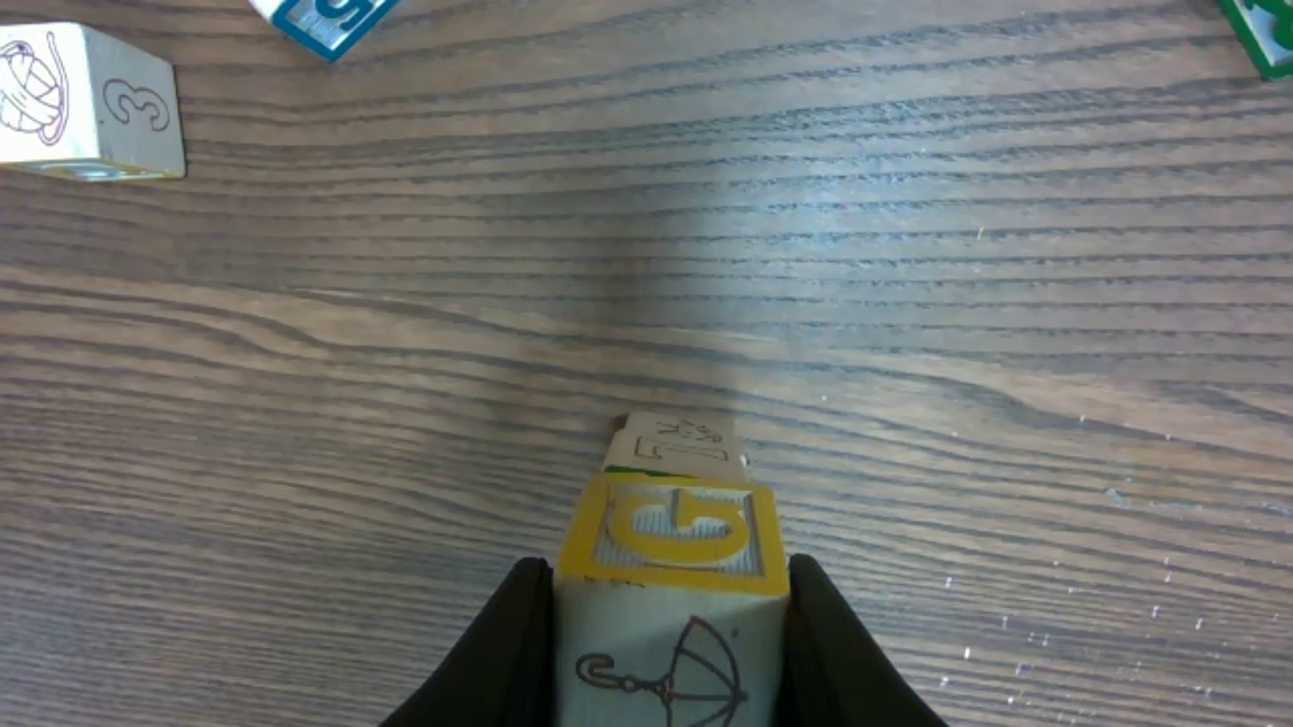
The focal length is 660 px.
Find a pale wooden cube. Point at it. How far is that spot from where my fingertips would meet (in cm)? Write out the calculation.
Where the fingertips would meet: pixel (643, 597), depth ≈ 9.5 cm
Pale wooden cube: pixel (671, 564), depth ≈ 8.5 cm
Forward = object depth - fingertip depth = 8.5 - 9.5 = -1.0 cm
Right of the fingertips ≈ 0.4 cm
Down from the fingertips ≈ -0.8 cm
Total distance = sqrt(forward^2 + right^2 + down^2) = sqrt((-1.0)^2 + 0.4^2 + (-0.8)^2) = 1.3 cm
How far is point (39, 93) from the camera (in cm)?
15.0
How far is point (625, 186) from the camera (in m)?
0.176
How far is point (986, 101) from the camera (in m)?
0.170
